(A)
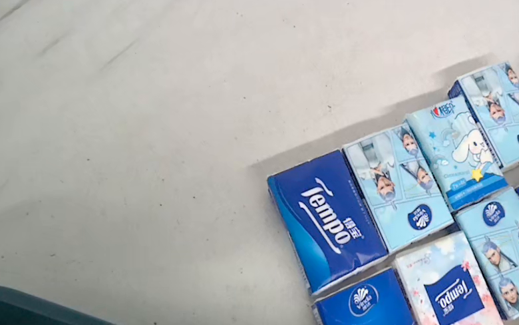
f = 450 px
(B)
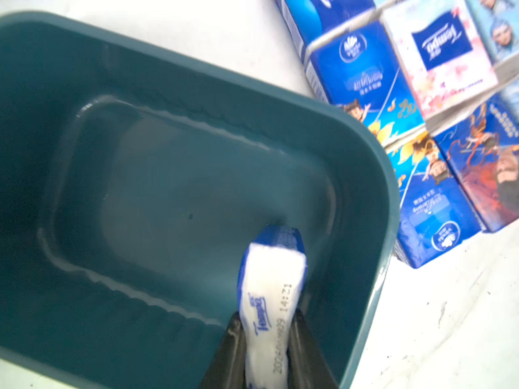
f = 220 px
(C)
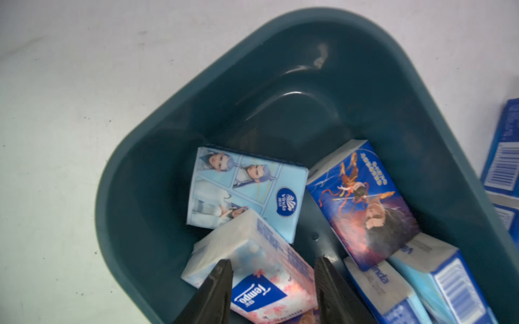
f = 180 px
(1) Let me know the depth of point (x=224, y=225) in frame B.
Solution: About 0.162 m.
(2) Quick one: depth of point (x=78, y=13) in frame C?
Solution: About 0.128 m.
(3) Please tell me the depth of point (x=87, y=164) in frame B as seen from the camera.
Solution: About 0.165 m.
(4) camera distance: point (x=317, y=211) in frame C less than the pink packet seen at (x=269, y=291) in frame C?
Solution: No.
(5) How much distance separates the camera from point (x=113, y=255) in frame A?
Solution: About 0.289 m.
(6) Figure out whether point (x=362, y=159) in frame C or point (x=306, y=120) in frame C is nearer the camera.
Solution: Point (x=362, y=159) in frame C.
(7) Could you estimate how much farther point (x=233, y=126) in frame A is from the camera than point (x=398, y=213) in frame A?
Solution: About 0.048 m.
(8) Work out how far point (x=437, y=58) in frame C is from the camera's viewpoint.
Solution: About 0.143 m.
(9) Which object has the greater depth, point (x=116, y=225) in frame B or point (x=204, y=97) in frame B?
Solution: Point (x=116, y=225) in frame B.
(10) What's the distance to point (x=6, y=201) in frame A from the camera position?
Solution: About 0.299 m.
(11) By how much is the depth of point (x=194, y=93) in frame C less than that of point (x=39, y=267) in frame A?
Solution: 0.209 m.
